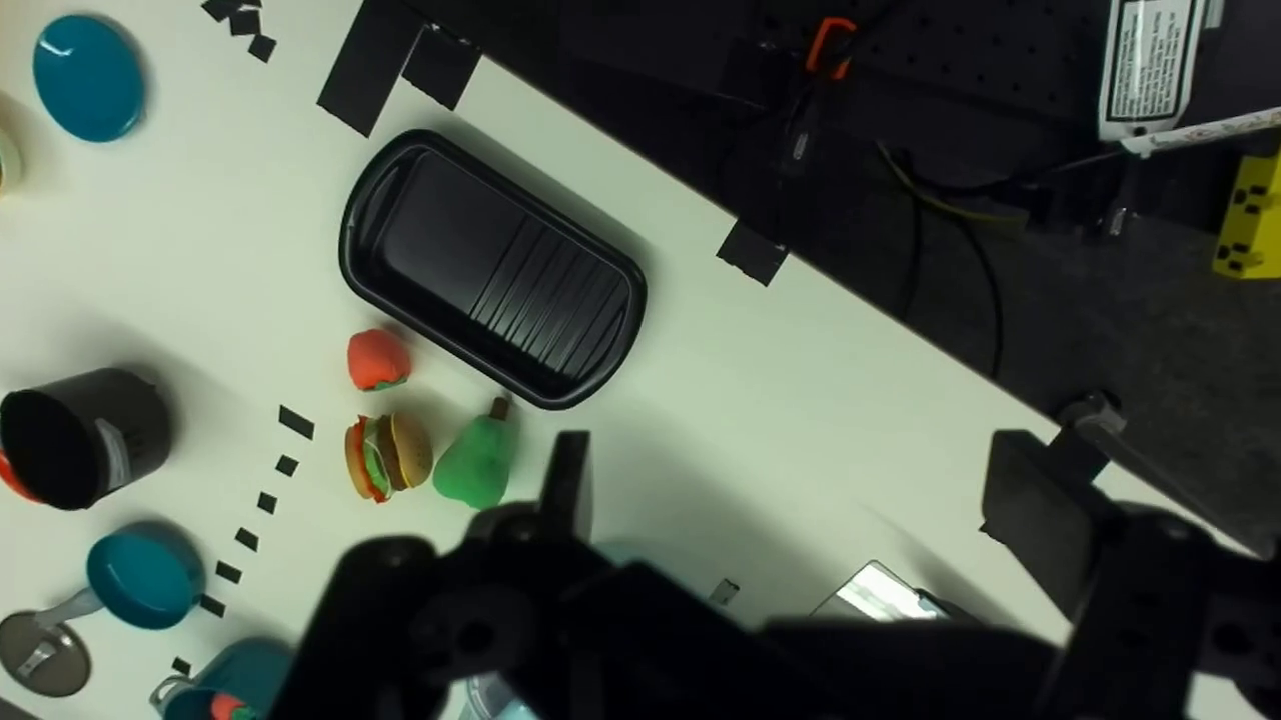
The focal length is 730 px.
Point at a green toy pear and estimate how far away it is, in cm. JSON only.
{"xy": [477, 460], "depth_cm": 63.8}
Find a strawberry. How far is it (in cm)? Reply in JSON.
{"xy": [378, 358], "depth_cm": 63.9}
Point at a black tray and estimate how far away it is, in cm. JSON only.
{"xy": [490, 270], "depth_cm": 64.0}
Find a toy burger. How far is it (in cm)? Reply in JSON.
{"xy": [388, 455], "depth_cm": 64.9}
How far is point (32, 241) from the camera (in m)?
0.691
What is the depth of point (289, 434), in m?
0.724
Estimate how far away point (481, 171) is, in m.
0.603
